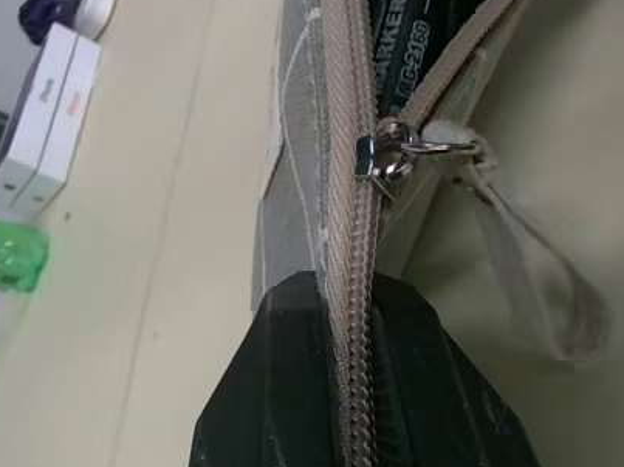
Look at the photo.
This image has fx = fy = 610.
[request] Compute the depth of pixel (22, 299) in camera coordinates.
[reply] From the lens, pixel (22, 299) is about 51.4cm away.
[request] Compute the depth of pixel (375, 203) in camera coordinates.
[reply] From the lens, pixel (375, 203) is about 8.1cm away.
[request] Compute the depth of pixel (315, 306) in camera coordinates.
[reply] From the lens, pixel (315, 306) is about 7.6cm away.
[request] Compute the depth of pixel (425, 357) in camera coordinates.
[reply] From the lens, pixel (425, 357) is about 6.9cm away.
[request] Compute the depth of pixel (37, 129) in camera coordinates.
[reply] From the lens, pixel (37, 129) is about 52.6cm away.
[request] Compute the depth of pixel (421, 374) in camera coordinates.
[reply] From the lens, pixel (421, 374) is about 6.7cm away.
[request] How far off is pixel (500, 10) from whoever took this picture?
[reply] Relative to the camera, pixel (500, 10) sits at a depth of 11.1cm.
